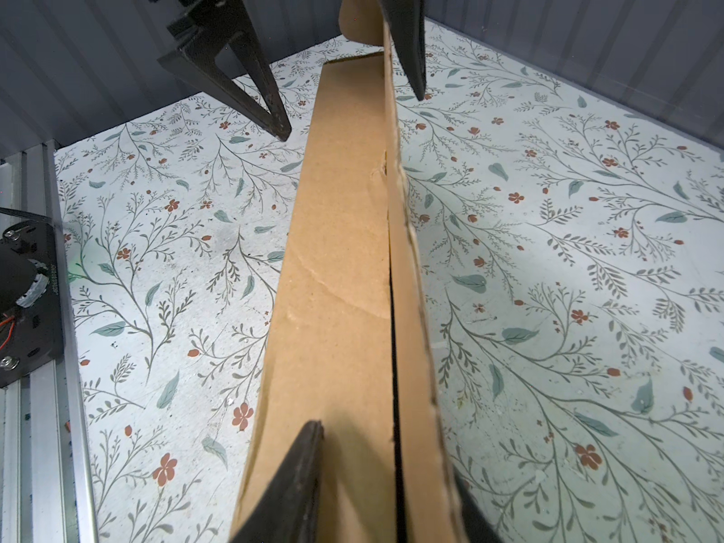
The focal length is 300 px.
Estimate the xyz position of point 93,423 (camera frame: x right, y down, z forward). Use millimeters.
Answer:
(-227, 121, 266)

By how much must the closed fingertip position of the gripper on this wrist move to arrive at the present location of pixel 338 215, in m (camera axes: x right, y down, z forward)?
(-0.012, -0.073, 0.047)

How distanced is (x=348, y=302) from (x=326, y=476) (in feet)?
0.177

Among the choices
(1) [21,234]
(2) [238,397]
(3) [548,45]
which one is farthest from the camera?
(3) [548,45]

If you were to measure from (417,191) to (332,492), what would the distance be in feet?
1.078

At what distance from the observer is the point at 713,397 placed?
0.758 feet

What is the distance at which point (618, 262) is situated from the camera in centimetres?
29.7

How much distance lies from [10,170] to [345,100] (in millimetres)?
602

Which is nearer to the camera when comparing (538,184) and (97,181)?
(538,184)

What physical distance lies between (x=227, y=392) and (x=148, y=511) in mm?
87

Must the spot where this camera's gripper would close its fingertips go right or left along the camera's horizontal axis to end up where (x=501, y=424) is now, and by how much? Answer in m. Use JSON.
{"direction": "right", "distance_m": 0.107}

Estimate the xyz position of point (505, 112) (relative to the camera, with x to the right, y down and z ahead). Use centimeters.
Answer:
(20.9, -21.8, 43.6)

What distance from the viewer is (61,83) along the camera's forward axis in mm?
471

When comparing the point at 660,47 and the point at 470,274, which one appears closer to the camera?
the point at 470,274

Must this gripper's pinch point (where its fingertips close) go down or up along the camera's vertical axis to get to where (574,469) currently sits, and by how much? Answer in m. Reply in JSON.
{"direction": "down", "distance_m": 0.083}

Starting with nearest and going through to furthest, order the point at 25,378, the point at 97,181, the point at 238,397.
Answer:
the point at 238,397
the point at 25,378
the point at 97,181

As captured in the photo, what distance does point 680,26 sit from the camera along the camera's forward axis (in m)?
0.364

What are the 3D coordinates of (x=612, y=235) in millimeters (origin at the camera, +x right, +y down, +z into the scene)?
(262, -36, 313)

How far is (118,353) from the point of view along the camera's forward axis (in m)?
0.297

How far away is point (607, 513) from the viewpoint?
20.4 centimetres

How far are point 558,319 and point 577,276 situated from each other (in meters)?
0.052

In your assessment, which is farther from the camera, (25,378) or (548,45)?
(548,45)

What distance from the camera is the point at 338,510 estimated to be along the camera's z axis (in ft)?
0.289

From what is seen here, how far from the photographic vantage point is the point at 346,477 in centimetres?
9.2

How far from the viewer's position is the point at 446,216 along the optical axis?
1.138 feet

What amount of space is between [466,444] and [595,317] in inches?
6.27

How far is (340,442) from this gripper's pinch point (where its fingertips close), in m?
0.008
